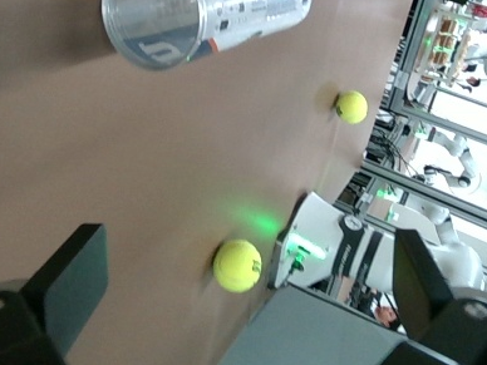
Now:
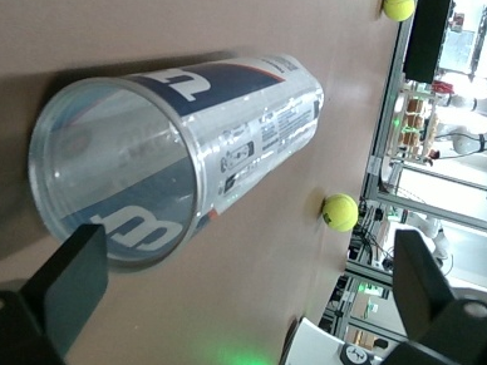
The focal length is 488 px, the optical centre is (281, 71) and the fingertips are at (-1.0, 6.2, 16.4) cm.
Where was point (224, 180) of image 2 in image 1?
[219, 21]
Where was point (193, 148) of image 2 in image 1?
[200, 0]
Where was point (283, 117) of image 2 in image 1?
out of view
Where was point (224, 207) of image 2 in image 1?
[223, 44]
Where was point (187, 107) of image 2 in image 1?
out of view
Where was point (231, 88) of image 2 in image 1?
out of view
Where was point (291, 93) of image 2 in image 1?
out of view
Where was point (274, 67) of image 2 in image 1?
out of view
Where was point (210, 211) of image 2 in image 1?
[208, 40]
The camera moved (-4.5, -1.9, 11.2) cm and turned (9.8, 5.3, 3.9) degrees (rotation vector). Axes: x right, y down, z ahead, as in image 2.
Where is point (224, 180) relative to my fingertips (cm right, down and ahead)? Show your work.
In image 1: (219, 21)
Lens distortion: small
Without the rotation = (219, 21) rotated by (-9.8, -5.3, -3.9) degrees = (172, 111)
Shift in y = 111 - 180 = -69 px
Pixels from centre = 111 - 71 = 40 px
Depth = (focal length * move down - pixels from centre * move ahead) / shift = (488 * (-1.9) - 40 * 11.2) / (-69) = (-927.2 - 448) / (-69) = -1375.2 / (-69) = 19.9 cm
Right of the camera = (x - centre x) * depth / focal length = (224 - 281) * 19.9 / 488 = -2.3 cm
Down from the camera = (y - centre y) * depth / focal length = (180 - 71) * 19.9 / 488 = 4.4 cm
Offset = (right, down, depth) - fingertips = (-2.3, 4.4, 19.9) - (-1.0, 6.2, 16.4) = (-1.3, -1.8, 3.5) cm
If I closed now, would that point be between the fingertips? no
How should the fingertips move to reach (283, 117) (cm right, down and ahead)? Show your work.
In image 1: out of view, so can't triangulate
Depth by eye ~ 27.1 cm
Right of the camera = (x - centre x) * depth / focal length = (283 - 281) * 27.1 / 488 = 0.1 cm
Down from the camera = (y - centre y) * depth / focal length = (117 - 71) * 27.1 / 488 = 2.6 cm
Offset = (right, down, depth) - fingertips = (0.1, 2.6, 27.1) - (-1.0, 6.2, 16.4) = (1.1, -3.6, 10.7) cm
If I closed now, would that point be between the fingertips? no
